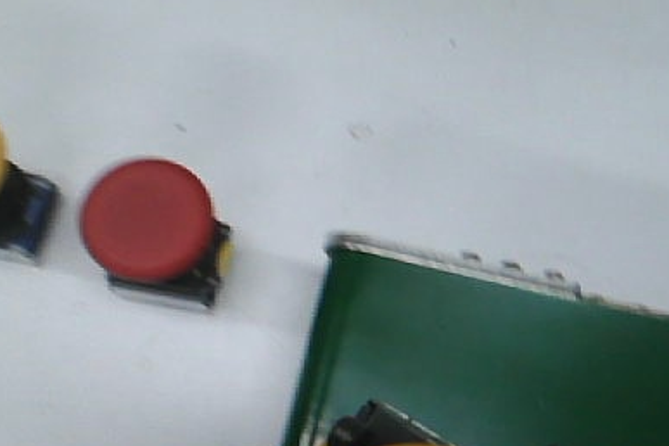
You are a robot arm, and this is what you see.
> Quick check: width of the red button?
About 37 mm.
